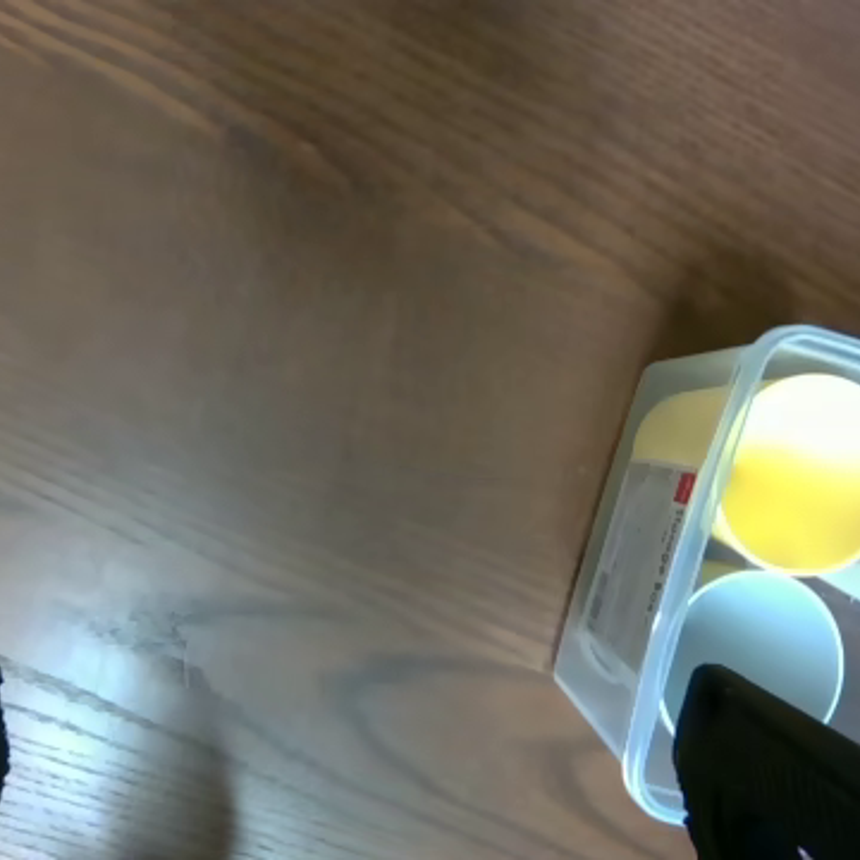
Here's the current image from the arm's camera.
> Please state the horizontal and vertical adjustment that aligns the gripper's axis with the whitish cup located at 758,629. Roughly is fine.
Right by 168 mm; down by 132 mm.
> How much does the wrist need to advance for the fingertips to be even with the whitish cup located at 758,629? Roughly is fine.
About 168 mm.
